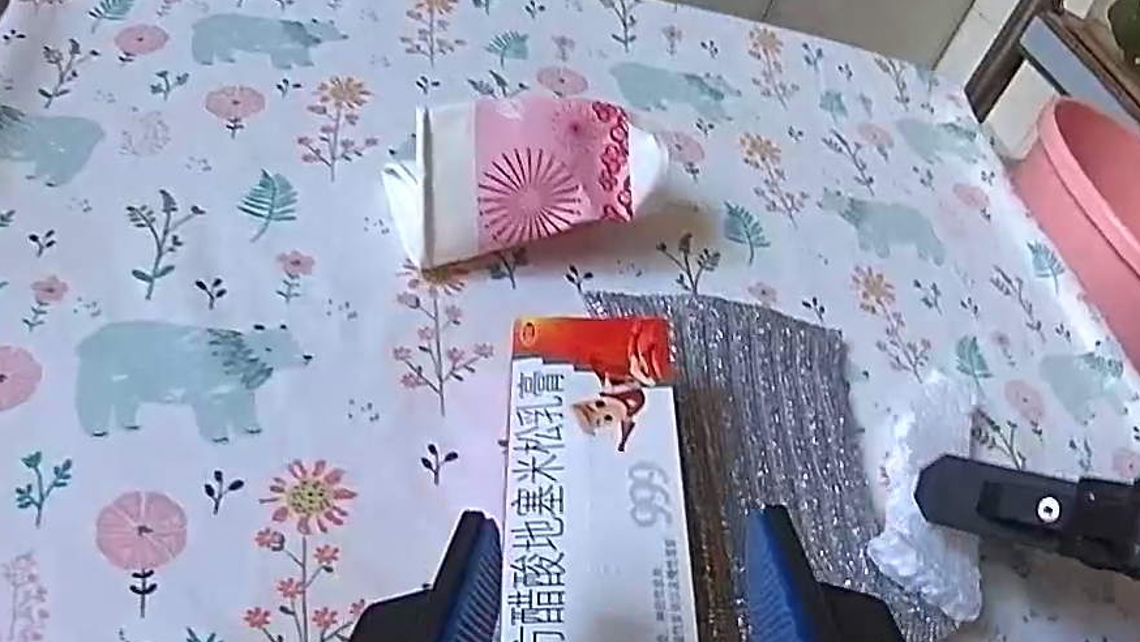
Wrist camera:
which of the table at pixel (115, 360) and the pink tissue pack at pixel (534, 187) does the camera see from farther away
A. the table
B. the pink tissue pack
B. the pink tissue pack
